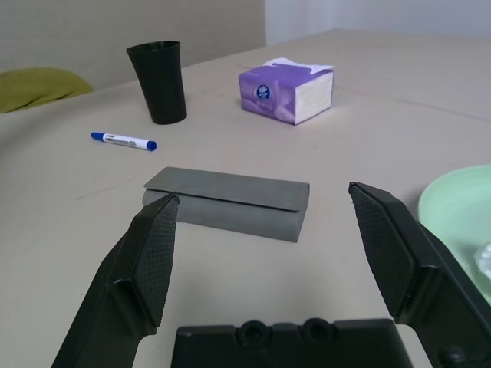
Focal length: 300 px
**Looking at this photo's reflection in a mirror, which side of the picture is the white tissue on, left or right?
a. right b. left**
b.

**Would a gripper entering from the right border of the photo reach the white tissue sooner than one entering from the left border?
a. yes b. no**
a.

